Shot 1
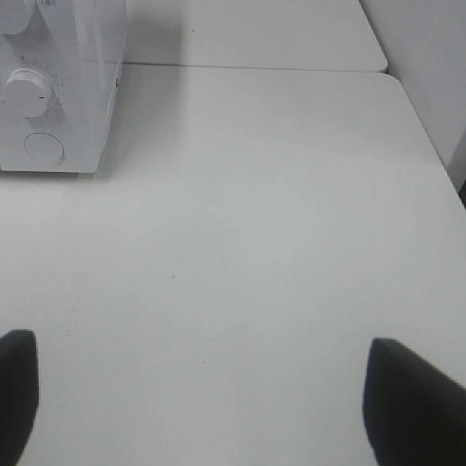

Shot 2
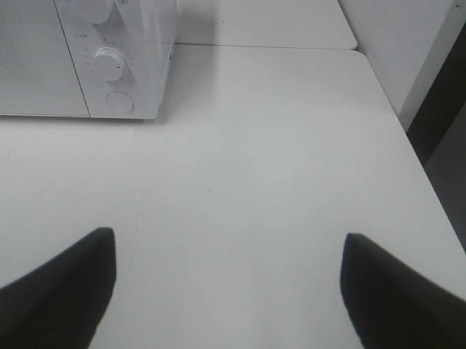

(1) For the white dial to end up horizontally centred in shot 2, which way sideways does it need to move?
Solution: right
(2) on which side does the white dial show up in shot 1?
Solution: left
